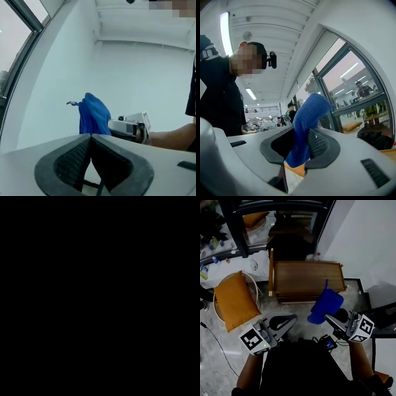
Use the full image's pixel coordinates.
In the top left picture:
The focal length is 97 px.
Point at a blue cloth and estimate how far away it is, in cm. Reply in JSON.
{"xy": [93, 113], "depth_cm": 18.6}
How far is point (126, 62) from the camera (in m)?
1.64
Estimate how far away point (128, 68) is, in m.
1.59
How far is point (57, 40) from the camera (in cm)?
86.2
